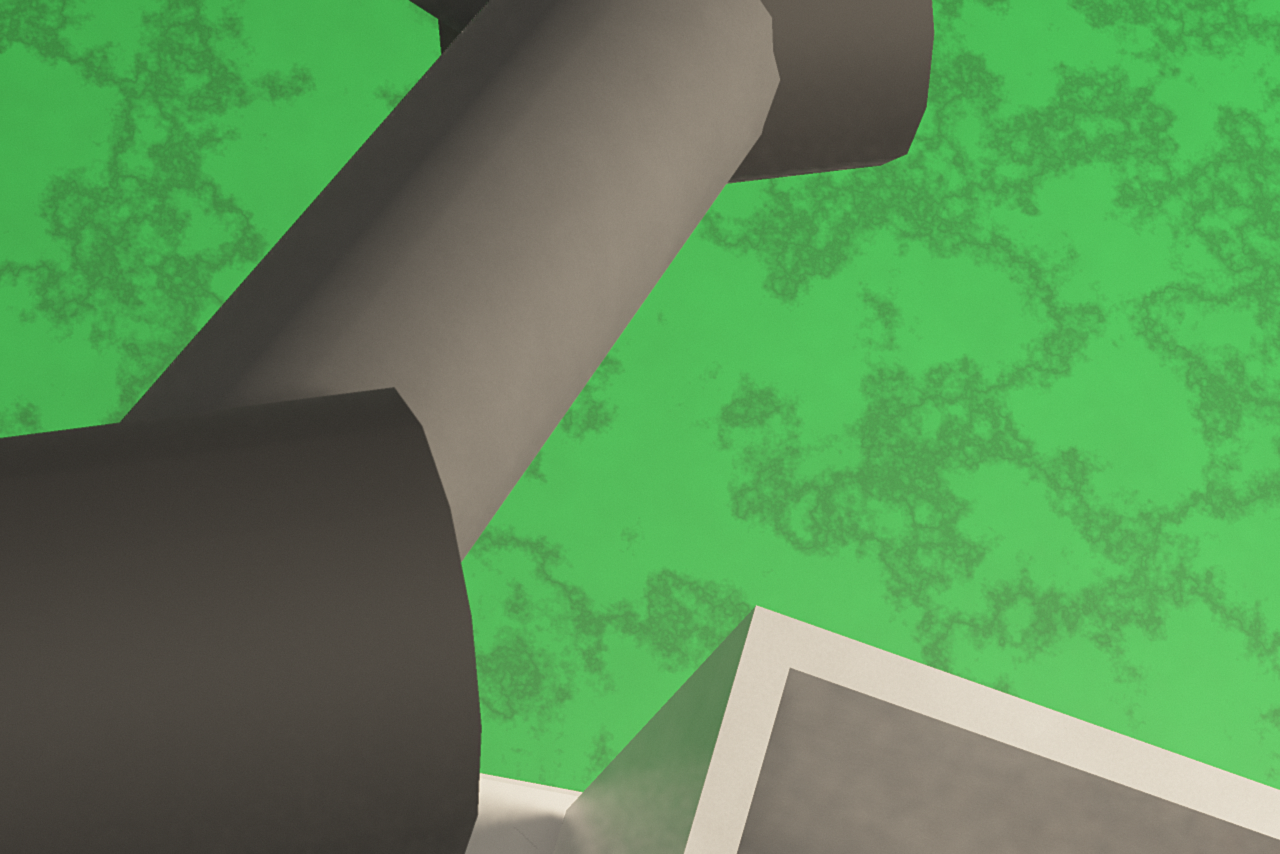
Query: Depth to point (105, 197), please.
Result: 2.19 m.
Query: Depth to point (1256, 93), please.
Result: 2.35 m.
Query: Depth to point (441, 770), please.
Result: 0.73 m.
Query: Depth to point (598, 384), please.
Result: 2.22 m.
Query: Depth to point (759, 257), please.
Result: 2.26 m.
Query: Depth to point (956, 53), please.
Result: 2.32 m.
